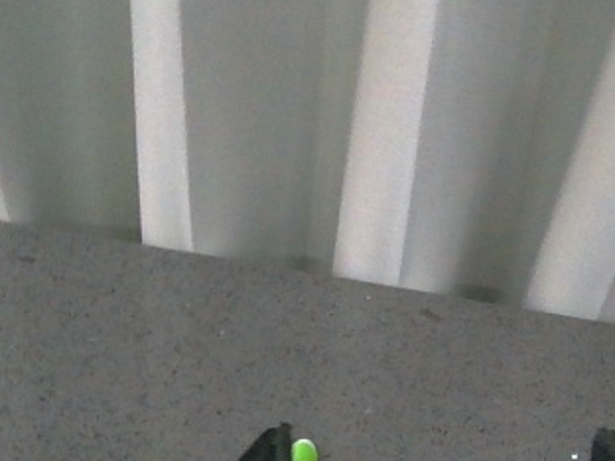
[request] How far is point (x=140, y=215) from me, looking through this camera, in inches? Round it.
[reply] Roughly 24 inches.
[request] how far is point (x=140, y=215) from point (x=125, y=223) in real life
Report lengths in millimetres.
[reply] Somewhere around 31 millimetres.
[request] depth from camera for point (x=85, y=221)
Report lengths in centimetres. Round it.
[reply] I'd estimate 64 centimetres.
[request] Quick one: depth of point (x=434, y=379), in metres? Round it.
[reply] Depth: 0.48 metres.
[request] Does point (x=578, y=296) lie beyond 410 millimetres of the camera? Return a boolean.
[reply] True
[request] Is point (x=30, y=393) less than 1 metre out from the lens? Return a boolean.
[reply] True
